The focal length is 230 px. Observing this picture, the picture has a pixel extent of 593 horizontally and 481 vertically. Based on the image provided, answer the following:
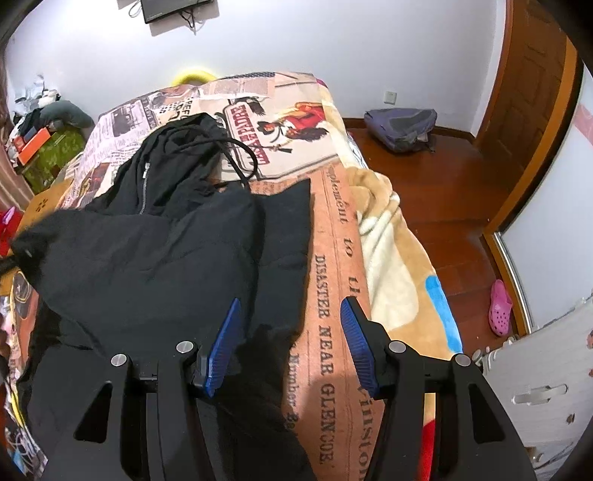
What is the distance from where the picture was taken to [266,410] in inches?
4.67

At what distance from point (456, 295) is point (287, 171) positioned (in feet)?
2.70

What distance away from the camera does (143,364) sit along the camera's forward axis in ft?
0.20

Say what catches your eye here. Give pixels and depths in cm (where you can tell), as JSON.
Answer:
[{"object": "printed bedspread", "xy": [333, 259], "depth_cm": 21.1}, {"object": "screen", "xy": [175, 6]}, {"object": "wooden door", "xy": [528, 83]}, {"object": "large black zip hoodie", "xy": [152, 255], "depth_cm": 23.4}, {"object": "pink clog", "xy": [500, 308]}, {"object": "grey backpack", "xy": [401, 126], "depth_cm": 112.4}]

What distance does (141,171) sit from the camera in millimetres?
311

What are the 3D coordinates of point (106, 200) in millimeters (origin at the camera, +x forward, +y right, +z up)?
(288, -318, 71)

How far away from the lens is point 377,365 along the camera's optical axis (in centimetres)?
6.8

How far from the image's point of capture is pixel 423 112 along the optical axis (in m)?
1.10

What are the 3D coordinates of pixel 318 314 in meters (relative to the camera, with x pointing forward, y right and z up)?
(0.174, 0.017, -0.058)

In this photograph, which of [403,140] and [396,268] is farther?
[403,140]

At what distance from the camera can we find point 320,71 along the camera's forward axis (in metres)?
1.13

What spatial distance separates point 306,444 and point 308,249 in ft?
0.55

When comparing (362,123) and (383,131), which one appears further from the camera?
(362,123)

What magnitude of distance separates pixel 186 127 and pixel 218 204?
0.800 feet

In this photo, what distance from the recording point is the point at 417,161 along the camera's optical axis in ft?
3.99

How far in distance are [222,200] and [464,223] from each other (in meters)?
1.18

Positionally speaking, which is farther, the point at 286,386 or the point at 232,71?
the point at 232,71

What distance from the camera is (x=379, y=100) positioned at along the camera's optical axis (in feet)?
4.24
